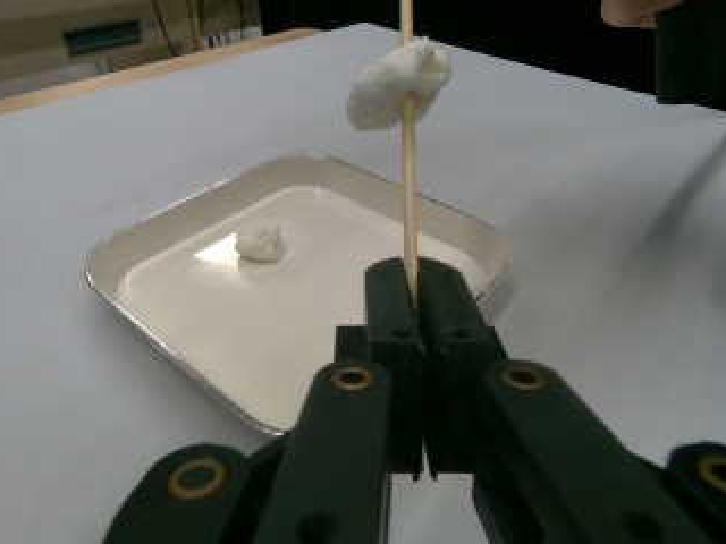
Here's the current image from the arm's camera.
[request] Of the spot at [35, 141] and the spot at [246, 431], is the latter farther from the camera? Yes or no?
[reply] No.
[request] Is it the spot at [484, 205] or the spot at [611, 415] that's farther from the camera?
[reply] spot at [484, 205]
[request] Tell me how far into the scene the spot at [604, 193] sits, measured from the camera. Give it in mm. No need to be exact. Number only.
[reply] 310
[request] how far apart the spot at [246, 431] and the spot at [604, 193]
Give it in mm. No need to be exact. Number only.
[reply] 260
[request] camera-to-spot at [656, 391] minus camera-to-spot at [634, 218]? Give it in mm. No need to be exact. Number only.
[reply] -97
